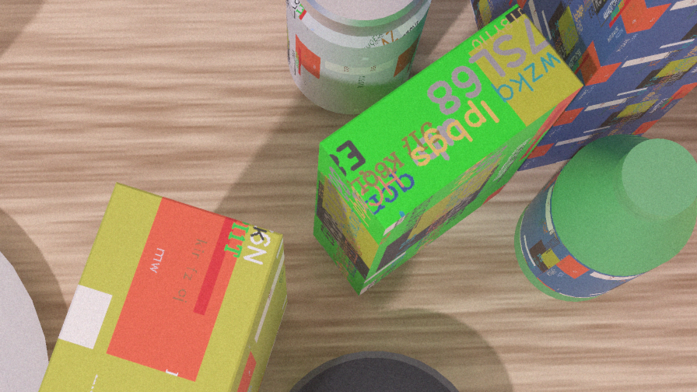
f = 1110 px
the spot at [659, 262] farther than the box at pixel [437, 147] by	0.068 metres.
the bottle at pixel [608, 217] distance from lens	0.438 metres.
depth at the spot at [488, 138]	0.387 metres.
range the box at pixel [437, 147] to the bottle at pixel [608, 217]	0.093 metres.
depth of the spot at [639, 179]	0.418 metres.
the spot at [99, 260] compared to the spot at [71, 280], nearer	The spot at [99, 260].
